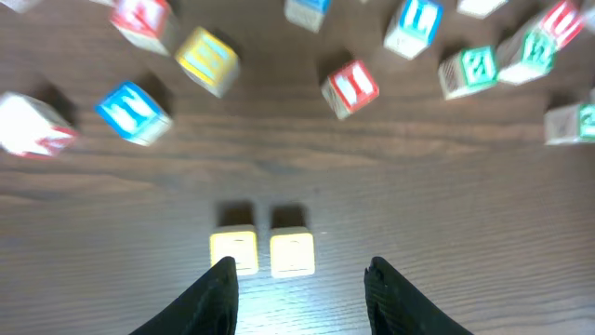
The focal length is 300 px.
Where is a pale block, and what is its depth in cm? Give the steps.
Position in the image: (38, 133)
Edge pixels: (28, 157), (42, 103)
Span in the image = √((42 - 28)² + (157 - 103)²) = 56 px
True span ≈ 3.8 cm
Distance from the camera = focal length · true span / span in the image = 300 · 3.8 / 56 = 20.4 cm
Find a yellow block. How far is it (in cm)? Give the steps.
Position in the image: (234, 240)
Edge pixels: (211, 252), (256, 249)
Span in the image = √((256 - 211)² + (252 - 249)²) = 45 px
True span ≈ 3.1 cm
Distance from the camera = focal length · true span / span in the image = 300 · 3.1 / 45 = 20.7 cm
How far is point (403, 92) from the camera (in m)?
0.265
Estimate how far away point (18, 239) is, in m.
0.220
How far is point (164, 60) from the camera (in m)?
0.238
